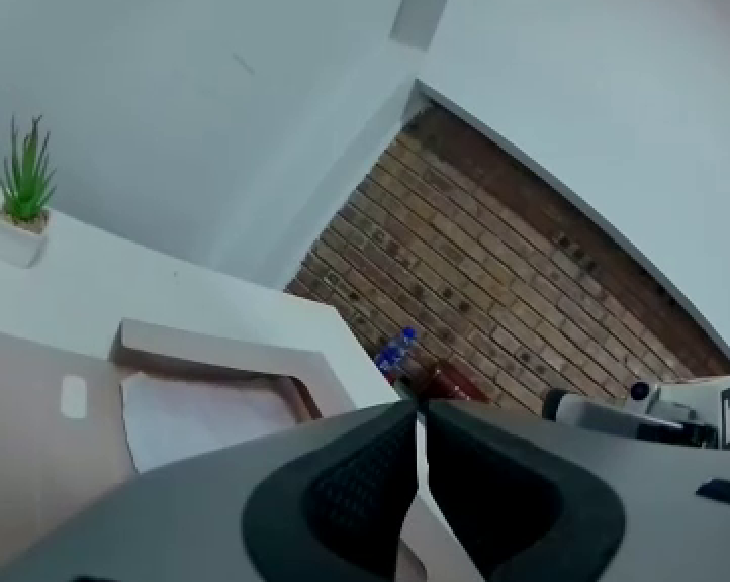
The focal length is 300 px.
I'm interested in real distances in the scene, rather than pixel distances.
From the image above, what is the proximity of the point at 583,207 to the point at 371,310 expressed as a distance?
30.65 inches

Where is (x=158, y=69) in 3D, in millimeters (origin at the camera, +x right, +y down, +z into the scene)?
(-380, -371, 415)

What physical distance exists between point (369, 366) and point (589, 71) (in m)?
1.069

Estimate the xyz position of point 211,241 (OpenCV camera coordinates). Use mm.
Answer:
(-476, -143, 904)

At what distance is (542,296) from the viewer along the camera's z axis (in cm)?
91.7

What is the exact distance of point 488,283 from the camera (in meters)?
0.961

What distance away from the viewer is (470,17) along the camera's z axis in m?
0.717

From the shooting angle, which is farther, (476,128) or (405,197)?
(405,197)

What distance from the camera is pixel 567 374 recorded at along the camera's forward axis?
0.920 meters

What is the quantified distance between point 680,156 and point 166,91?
1378 millimetres

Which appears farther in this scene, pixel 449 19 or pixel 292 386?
pixel 449 19

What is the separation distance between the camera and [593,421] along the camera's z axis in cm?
15.1

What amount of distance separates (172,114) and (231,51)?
6.70 inches

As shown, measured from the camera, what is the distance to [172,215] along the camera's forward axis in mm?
705

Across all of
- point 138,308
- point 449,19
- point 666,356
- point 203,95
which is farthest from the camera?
point 666,356

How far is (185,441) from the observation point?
0.236 metres

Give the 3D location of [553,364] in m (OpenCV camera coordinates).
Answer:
(0.639, 0.272, 0.930)

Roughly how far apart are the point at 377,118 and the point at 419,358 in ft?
2.650

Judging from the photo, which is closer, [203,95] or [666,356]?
[203,95]

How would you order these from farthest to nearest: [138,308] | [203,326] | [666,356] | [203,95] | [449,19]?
[666,356], [449,19], [203,95], [203,326], [138,308]

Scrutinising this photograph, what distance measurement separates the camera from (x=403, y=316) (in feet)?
3.437

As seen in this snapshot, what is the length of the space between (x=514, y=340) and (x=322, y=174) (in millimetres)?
825

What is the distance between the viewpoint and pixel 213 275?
470 mm
